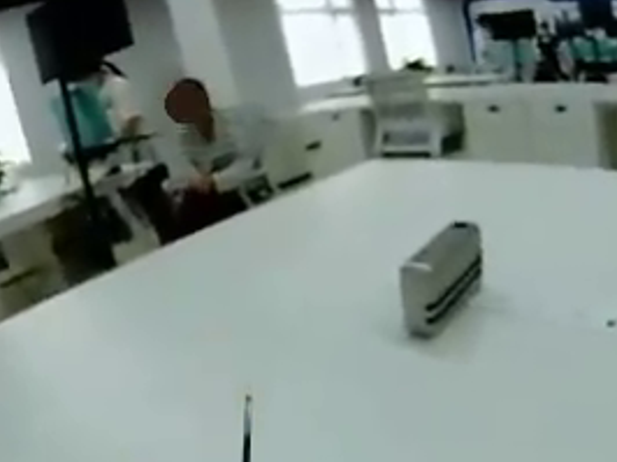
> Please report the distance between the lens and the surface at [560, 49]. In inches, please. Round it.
184in
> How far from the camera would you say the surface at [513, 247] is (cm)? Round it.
56cm
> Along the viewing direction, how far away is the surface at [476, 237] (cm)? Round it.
45cm
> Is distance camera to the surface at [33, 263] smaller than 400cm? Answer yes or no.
yes
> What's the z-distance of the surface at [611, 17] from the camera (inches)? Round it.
164in
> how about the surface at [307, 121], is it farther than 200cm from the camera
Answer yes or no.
yes
